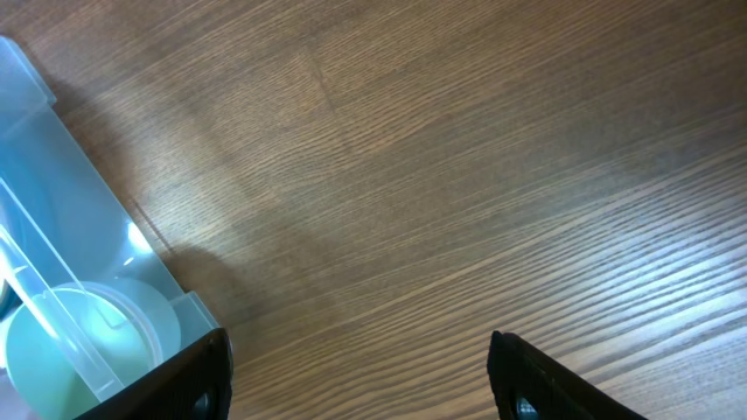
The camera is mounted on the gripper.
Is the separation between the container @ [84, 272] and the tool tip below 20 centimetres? no
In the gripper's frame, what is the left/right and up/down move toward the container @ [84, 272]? left: 22.4 centimetres and down: 9.6 centimetres
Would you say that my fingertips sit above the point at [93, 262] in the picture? no
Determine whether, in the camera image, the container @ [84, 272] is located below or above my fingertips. above
